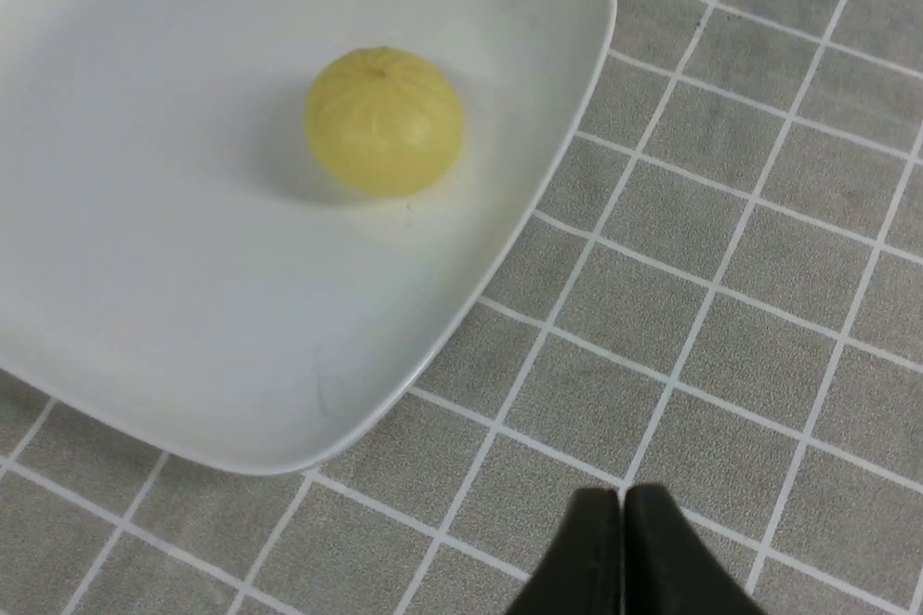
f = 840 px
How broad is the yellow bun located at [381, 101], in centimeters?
I'd say 5.3 centimeters.

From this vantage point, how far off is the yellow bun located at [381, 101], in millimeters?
It's 286 millimeters away.

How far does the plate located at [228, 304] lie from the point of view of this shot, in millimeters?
About 304 millimeters.

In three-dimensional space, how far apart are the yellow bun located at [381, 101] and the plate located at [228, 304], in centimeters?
roughly 9.2 centimeters

